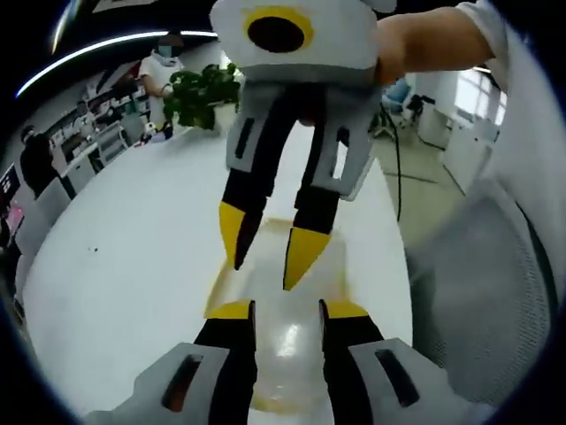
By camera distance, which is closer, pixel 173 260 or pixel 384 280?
pixel 384 280

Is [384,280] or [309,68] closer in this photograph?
[309,68]

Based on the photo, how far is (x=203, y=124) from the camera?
0.563 metres

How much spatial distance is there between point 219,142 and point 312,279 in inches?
21.03

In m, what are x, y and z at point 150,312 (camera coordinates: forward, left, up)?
(0.181, 0.189, -0.138)

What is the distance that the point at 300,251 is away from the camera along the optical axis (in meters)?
0.107

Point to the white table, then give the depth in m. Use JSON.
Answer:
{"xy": [133, 240], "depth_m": 0.272}

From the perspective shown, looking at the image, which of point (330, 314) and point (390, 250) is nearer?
point (330, 314)

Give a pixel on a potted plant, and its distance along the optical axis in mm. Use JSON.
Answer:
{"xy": [202, 92], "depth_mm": 457}

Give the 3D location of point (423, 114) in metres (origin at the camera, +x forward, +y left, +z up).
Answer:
(2.380, -2.457, 1.788)

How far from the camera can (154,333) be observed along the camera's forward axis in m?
0.160

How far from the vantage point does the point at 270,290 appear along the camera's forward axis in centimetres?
21.8

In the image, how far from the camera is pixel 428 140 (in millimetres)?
2585

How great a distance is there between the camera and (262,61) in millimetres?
71

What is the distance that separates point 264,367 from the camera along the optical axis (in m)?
0.149

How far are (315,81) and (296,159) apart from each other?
14.44 inches

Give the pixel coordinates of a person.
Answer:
(160, 71)

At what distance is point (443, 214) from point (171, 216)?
213.9 cm

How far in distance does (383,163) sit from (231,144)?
7.742 ft

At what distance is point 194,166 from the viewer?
45.8 cm

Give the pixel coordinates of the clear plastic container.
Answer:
(284,355)
